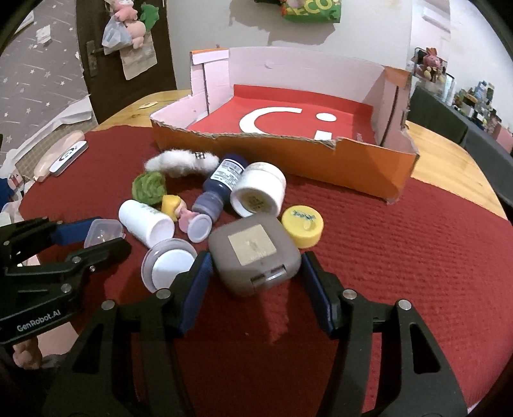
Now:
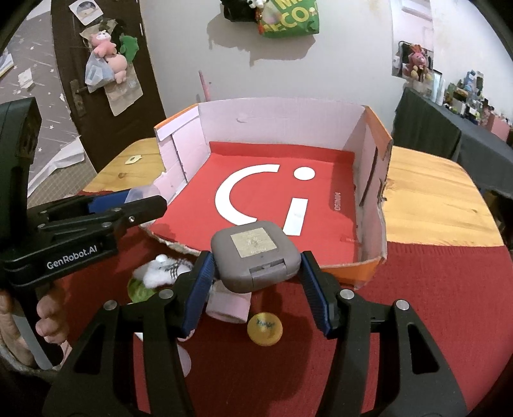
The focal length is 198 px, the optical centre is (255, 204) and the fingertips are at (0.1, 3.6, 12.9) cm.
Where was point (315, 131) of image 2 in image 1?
[338, 83]
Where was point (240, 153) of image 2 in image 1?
[263, 96]
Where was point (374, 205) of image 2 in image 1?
[397, 131]
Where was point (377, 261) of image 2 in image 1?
[413, 158]
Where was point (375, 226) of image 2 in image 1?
[401, 142]
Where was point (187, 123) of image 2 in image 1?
[217, 60]
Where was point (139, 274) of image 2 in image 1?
[153, 163]
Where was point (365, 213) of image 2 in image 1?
[388, 140]
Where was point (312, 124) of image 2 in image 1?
[335, 76]
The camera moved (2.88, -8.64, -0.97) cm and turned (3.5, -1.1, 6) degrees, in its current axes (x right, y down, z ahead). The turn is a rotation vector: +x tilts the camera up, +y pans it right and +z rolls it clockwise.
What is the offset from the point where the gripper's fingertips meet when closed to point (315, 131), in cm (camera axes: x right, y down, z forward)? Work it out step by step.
Match in image 1: (338, 83)
Lens distortion: too large to triangulate
Estimated depth: about 28.2 cm
Right of the camera: about 9.4 cm
Down from the camera: about -11.3 cm
Offset = (right, down, depth) - fingertips = (9.4, -11.3, 28.2) - (0.1, 3.6, 12.9) = (9.3, -14.9, 15.3) cm
Would the fingertips close on that exact spot? no
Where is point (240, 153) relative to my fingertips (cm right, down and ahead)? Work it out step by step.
Match in image 1: (263, 96)
Lens distortion: too large to triangulate
Estimated depth: about 34.8 cm
Right of the camera: about -2.7 cm
Down from the camera: about -9.3 cm
Offset = (right, down, depth) - fingertips = (-2.7, -9.3, 34.8) - (0.1, 3.6, 12.9) = (-2.8, -12.9, 21.9) cm
Would the fingertips close on that exact spot? no
